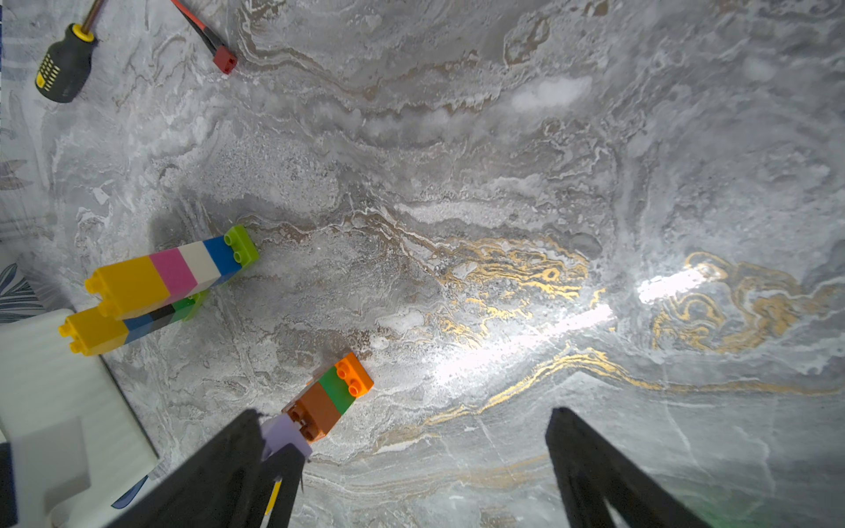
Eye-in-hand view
sideways offset of the yellow brick at 127,283 from fingertips (millimetres; positive means right) = -191
distance, fingertips to the green brick at 332,383 (millimetres) = 156
the yellow brick at 127,283 approach-axis distance ahead of gripper (millimetres) = 107
